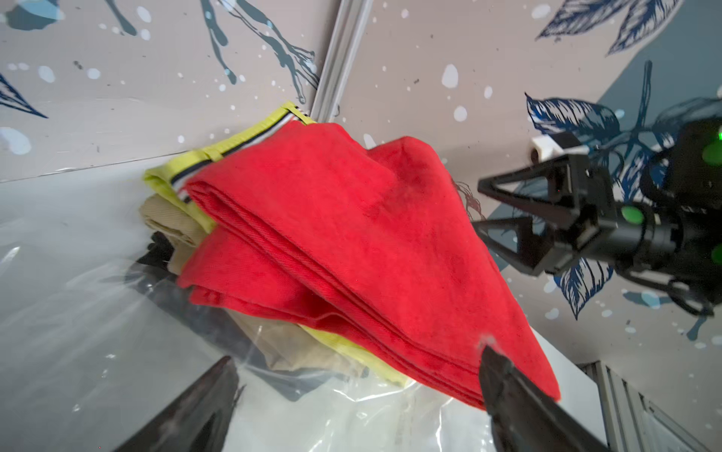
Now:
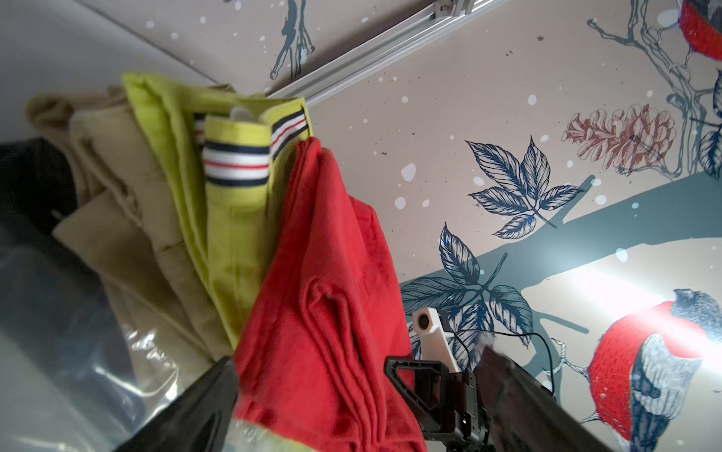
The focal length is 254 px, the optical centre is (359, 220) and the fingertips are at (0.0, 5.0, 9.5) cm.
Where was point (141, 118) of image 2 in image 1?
[158, 192]
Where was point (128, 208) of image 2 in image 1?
[186, 241]
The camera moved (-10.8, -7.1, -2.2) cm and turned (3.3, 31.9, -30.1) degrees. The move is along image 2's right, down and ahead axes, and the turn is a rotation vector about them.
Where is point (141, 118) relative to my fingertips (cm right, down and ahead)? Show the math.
Same point in image 1: (158, 192)
Lens distortion: small
With the camera's turn undone = (158, 192) rotated by (-3.3, -31.9, 30.1) degrees = (-185, -79)
Parallax in x = -185 − 141 = -326 px
Pixels from centre = -185 − 359 = -544 px
Depth = (focal length × move right − pixels from centre × move ahead) ÷ parallax = (254 × (-10.8) − (-544) × (-2.2)) ÷ (-326) = (-2743.2 − 1196.8) ÷ (-326) = -3940 ÷ (-326) = 12.1 cm
Right of the camera ≈ -10.4 cm
Down from the camera ≈ -4.6 cm
Offset = (right, down, depth) − fingertips = (-10.4, -4.6, 12.1) − (0.0, 5.0, 9.5) = (-10.4, -9.6, 2.6) cm
Between the fingers? no
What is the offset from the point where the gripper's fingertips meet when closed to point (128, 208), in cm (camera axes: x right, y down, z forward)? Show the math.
Same point in image 1: (186, 241)
Lens distortion: small
With the camera's turn undone = (186, 241) rotated by (-3.3, -31.9, 30.1) degrees = (-171, 43)
Parallax in x = -171 − 128 = -299 px
Pixels from centre = -171 − 359 = -530 px
Depth = (focal length × move right − pixels from centre × move ahead) ÷ parallax = (254 × (-10.8) − (-530) × (-2.2)) ÷ (-299) = (-2743.2 − 1166) ÷ (-299) = -3909.2 ÷ (-299) = 13.1 cm
Right of the camera = (x − centre x) × depth ÷ focal length = (128 − 359) × 13.1 ÷ 254 = -11.9 cm
Down from the camera = (y − centre y) × depth ÷ focal length = (208 − 220) × 13.1 ÷ 254 = -0.6 cm
Offset = (right, down, depth) − fingertips = (-11.9, -0.6, 13.1) − (0.0, 5.0, 9.5) = (-11.9, -5.6, 3.6) cm
Between the fingers? no
